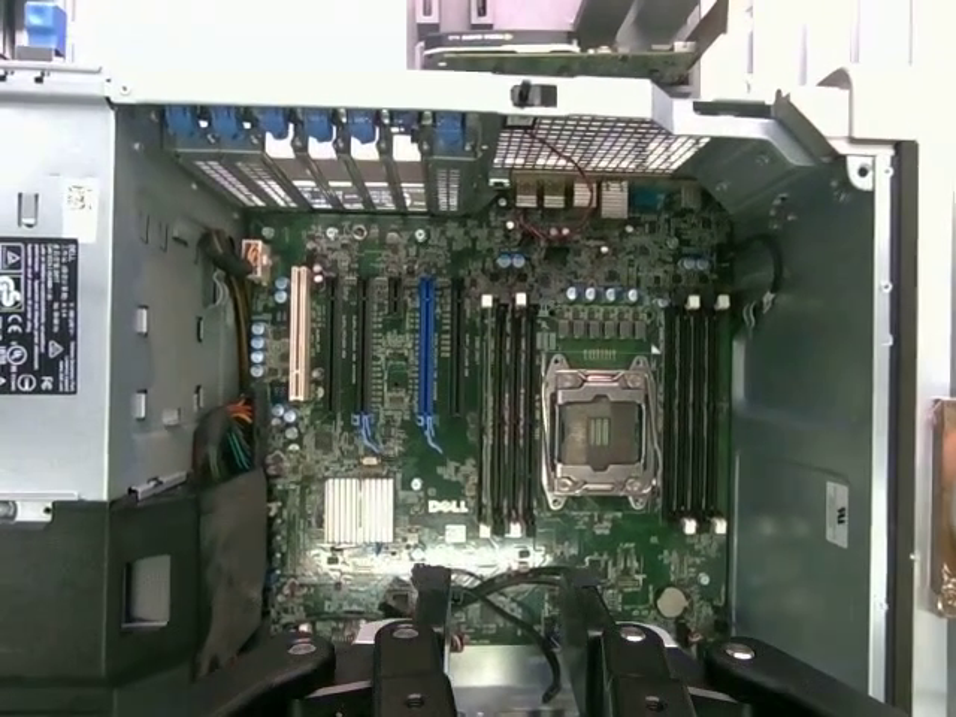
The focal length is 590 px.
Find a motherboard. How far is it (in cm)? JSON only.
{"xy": [499, 392], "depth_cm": 39.3}
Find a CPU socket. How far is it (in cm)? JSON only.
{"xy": [602, 448], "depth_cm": 39.4}
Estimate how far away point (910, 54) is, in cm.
43.4
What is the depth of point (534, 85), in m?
0.245
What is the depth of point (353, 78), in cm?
24.2
